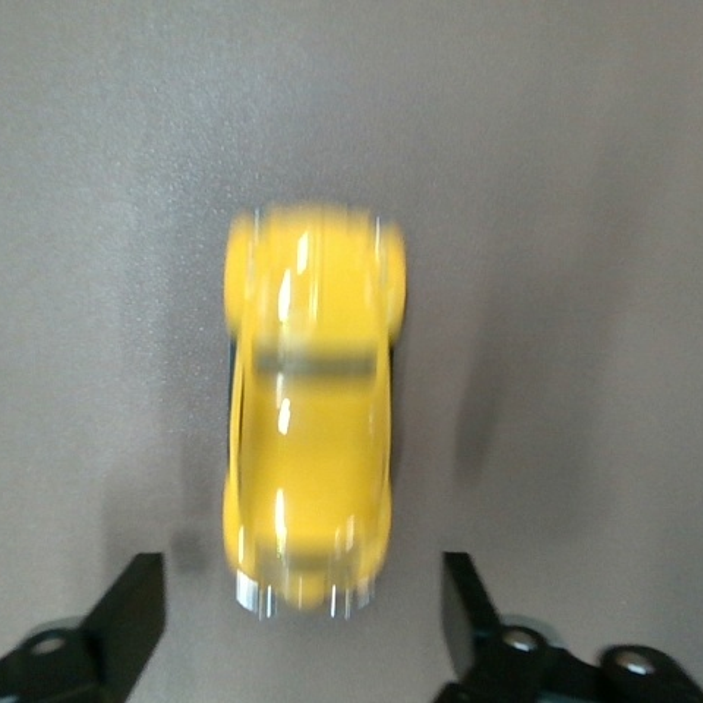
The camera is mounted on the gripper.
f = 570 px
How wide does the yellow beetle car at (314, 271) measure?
~0.038 m.
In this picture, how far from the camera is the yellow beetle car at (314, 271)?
~0.127 m.
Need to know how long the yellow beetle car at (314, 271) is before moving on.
~0.105 m.
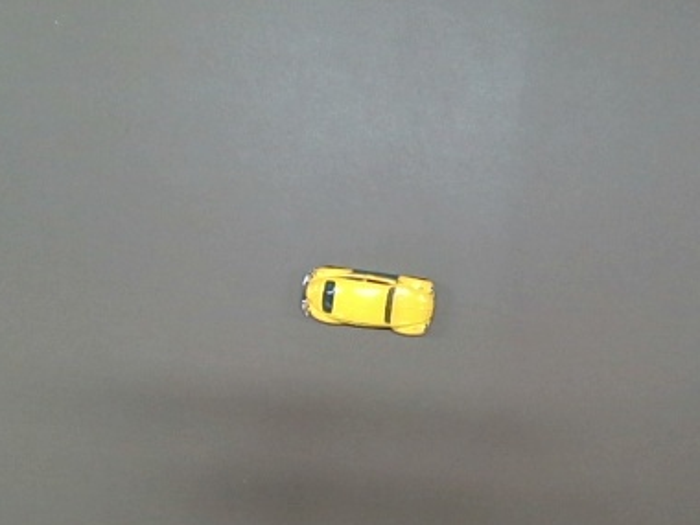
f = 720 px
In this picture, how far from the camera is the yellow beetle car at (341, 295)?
~0.577 m.
